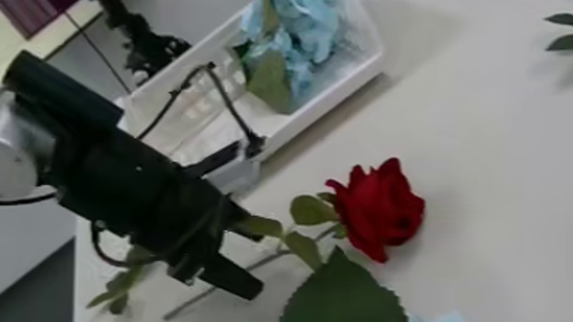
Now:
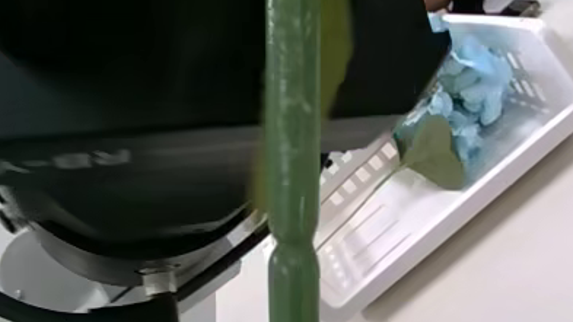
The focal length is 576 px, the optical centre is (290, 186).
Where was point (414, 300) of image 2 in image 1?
[244, 198]
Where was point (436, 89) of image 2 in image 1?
[279, 29]
